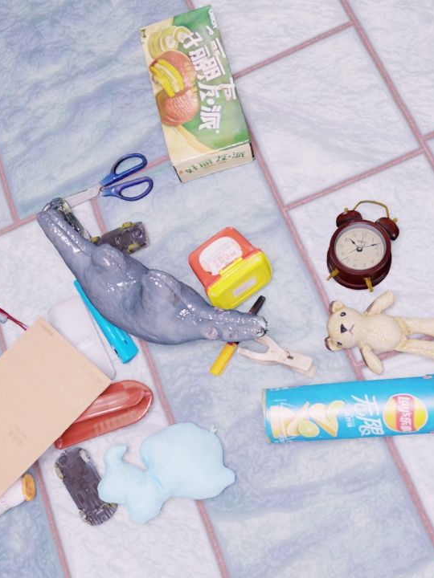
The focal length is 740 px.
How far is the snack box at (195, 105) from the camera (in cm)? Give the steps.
Edges: (171, 17), (217, 171)
True span across the view ≈ 23.1 cm
Span in the image = √((217 - 171)² + (171 - 17)²) = 161 px
Distance from the camera = focal length · true span / span in the image = 740 · 23.1 / 161 = 106.2 cm
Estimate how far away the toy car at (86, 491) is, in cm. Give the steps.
Edges: (64, 450), (104, 521)
True span across the view ≈ 10.7 cm
Span in the image = √((104 - 64)² + (521 - 450)²) = 81 px
Distance from the camera = focal length · true span / span in the image = 740 · 10.7 / 81 = 97.8 cm
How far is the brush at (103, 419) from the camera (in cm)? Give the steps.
Edges: (54, 443), (150, 407)
True span across the view ≈ 13.5 cm
Span in the image = √((150 - 54)² + (443 - 407)²) = 103 px
Distance from the camera = focal length · true span / span in the image = 740 · 13.5 / 103 = 97.0 cm
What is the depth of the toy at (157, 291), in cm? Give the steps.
Edges: (37, 217), (265, 334)
True span across the view ≈ 33.2 cm
Span in the image = √((265 - 37)² + (334 - 217)²) = 256 px
Distance from the camera = focal length · true span / span in the image = 740 · 33.2 / 256 = 96.0 cm
